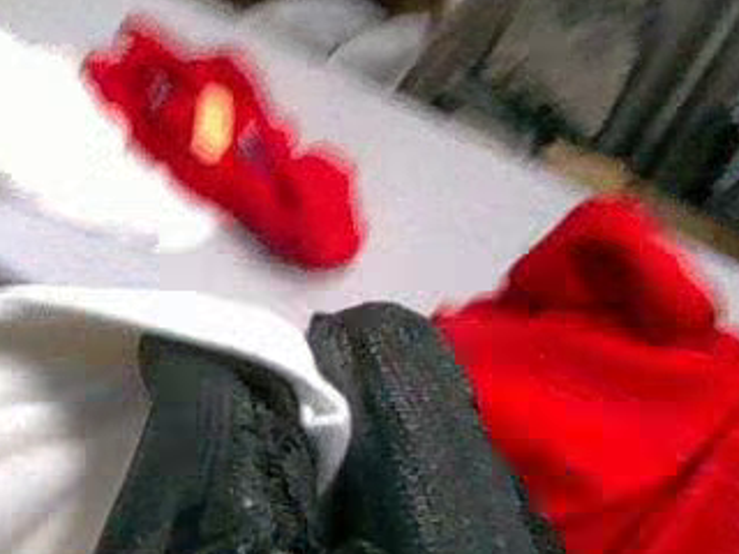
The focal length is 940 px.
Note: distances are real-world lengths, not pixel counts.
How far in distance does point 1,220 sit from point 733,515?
0.394 meters

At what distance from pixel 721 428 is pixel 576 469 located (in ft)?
0.268

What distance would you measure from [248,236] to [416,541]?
564 millimetres

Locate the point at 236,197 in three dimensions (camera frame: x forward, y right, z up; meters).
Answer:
(0.626, -0.091, 0.055)

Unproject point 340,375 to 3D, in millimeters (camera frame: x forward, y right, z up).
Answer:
(77, -3, -8)

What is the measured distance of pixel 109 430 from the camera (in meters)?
0.089

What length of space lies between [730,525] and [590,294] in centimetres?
15.1

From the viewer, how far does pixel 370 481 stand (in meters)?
0.067

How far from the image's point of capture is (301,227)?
2.032 ft

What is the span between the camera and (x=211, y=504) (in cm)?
6.0

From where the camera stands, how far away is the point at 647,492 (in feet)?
1.424

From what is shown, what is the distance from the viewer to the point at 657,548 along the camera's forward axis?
0.421 metres

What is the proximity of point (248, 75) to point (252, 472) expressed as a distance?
0.728 metres

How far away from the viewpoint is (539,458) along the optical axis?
43.1 cm

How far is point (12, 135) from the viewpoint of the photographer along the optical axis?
1.799 feet

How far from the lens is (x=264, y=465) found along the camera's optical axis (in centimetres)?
6.5

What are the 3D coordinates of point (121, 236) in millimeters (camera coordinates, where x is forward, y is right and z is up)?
(546, -150, 25)
